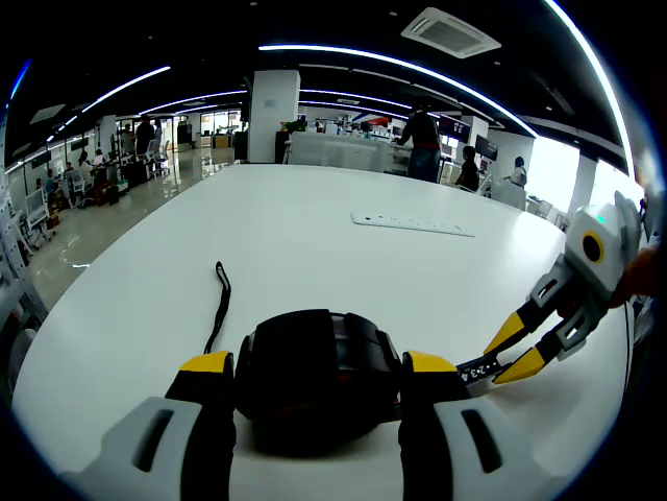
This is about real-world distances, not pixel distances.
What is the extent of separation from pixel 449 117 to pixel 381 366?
3.994 meters

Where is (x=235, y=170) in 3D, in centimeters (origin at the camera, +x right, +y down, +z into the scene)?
(-35.6, -32.2, 75.9)

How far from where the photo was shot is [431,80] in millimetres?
3535

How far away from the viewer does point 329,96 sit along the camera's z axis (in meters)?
5.031

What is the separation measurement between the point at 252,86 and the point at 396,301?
5.861 metres

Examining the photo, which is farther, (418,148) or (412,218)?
(418,148)

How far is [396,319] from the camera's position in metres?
0.207

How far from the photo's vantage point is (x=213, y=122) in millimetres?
4759

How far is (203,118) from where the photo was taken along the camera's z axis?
4650 mm

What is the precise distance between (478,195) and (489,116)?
584.3 centimetres

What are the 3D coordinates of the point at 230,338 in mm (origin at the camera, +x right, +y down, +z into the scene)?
(-83, 74, 168)

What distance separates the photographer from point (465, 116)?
4613 mm

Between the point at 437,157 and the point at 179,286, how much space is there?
300.2 centimetres

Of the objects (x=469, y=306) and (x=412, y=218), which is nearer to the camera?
(x=469, y=306)

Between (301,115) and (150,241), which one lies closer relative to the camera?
(150,241)

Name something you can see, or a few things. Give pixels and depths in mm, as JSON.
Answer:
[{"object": "power strip", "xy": [412, 223], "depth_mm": 432}]

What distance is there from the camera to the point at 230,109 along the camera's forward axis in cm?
464.9

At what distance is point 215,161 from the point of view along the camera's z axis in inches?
167.35
